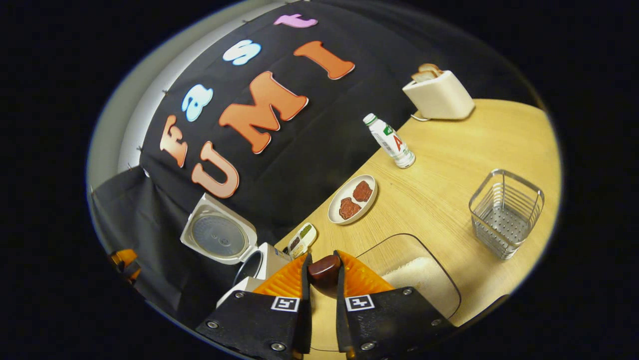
Of point (219,105) and point (192,235), the one nearer the lens is point (192,235).
The distance separating point (280,262) and point (192,235) is roughly 320 mm.
As far as I can tell, point (396,207) is 332 mm from the camera.
Weighing point (353,268) against point (213,120) for camera distance, the nearer is point (353,268).
The estimated depth of point (381,293) from the camera is 66 mm.
The distance from the camera to point (280,262) is 402 mm.
Point (396,207) lies at a distance from point (213,120) of about 880 mm.
